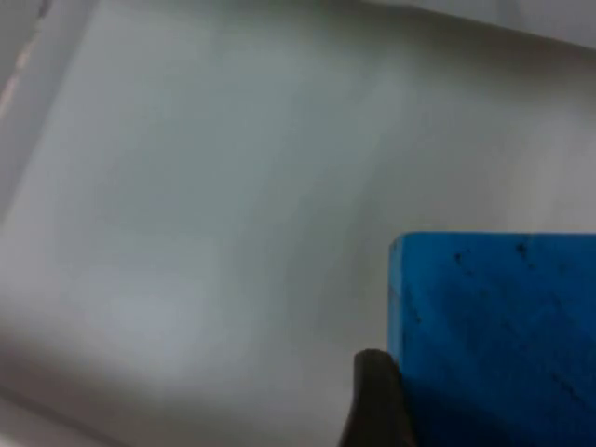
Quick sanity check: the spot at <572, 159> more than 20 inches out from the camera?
No
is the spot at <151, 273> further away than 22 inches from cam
No
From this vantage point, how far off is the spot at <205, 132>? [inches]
10.3 inches or so.
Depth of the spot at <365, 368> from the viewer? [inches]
Roughly 4.2 inches.
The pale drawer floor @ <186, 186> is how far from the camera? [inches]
About 10.0 inches.
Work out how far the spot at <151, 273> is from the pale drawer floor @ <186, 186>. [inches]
Just about 1.7 inches.
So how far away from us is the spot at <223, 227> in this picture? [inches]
Estimated at 9.7 inches.
